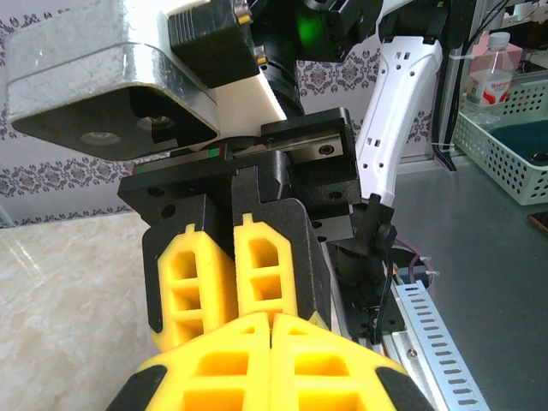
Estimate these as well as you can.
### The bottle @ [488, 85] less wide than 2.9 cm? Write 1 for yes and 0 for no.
0

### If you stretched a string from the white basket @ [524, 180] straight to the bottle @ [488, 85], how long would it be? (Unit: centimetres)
21 cm

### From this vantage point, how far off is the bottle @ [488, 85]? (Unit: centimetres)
63 cm

